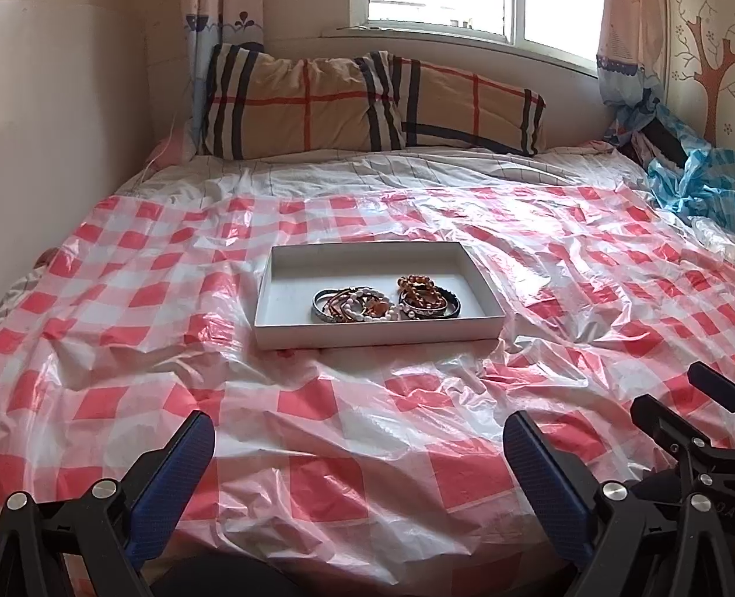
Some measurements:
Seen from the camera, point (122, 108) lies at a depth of eight hundred fifty-one millimetres.
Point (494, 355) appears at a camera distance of three hundred ninety-three millimetres.
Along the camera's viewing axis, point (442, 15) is one thousand one hundred fifty-eight millimetres out.
